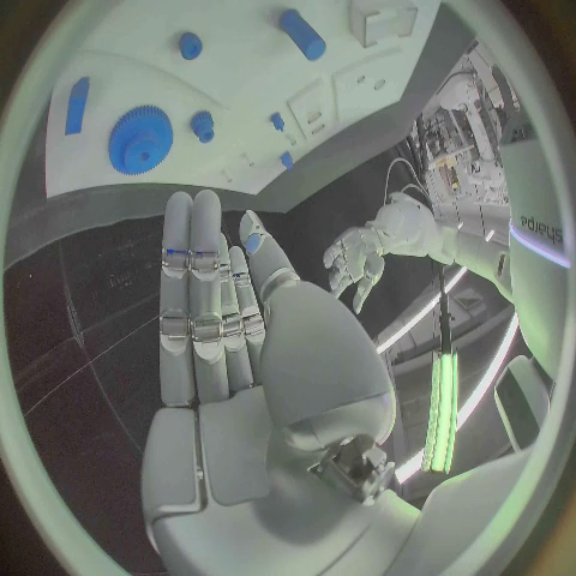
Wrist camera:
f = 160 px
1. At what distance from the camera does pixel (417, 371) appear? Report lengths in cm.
222.7 centimetres
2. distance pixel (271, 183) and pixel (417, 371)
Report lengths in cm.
342.7 centimetres
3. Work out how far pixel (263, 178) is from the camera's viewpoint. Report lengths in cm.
33.6 centimetres
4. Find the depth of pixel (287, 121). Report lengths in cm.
19.1 centimetres
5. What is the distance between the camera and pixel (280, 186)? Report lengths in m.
0.447 metres
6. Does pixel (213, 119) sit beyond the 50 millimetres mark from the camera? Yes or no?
yes
